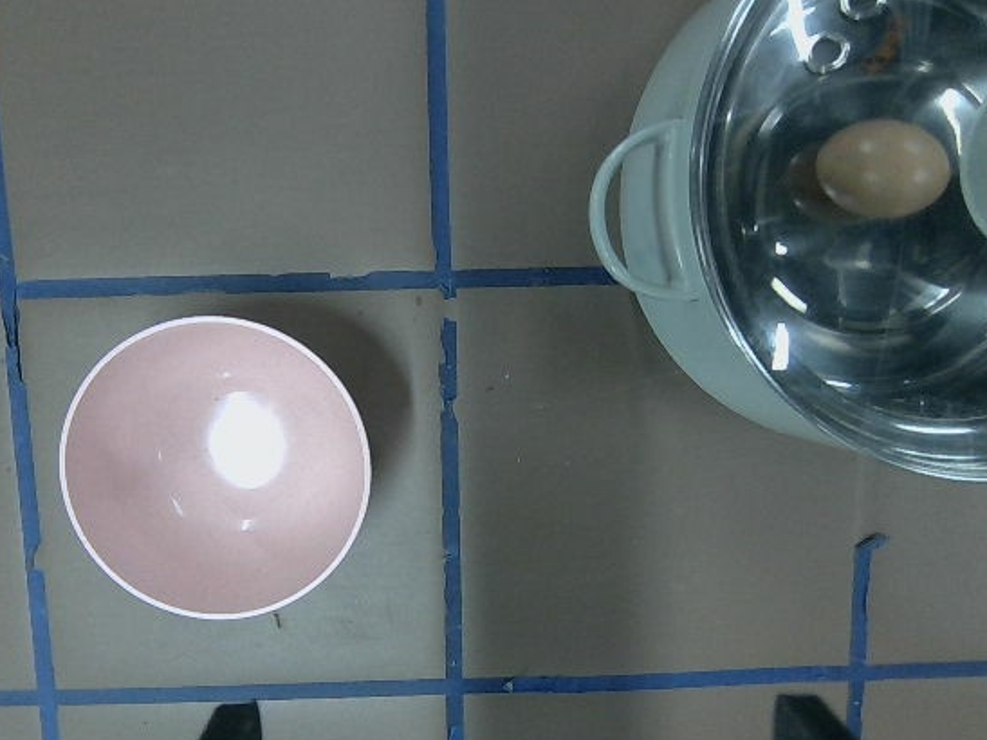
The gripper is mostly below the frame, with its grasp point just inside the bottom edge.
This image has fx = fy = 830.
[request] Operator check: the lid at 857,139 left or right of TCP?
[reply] Relative to my fingers, the lid at 857,139 is on my right.
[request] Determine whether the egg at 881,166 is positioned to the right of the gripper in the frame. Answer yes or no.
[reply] Yes.
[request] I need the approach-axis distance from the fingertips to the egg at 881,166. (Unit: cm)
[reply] In the gripper's forward direction, the gap from the tips to the egg at 881,166 measures 15.2 cm.
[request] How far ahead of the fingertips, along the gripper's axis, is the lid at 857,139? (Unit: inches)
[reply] The lid at 857,139 lies ahead of the gripper tips, along the gripper axis, by 6.2 in.
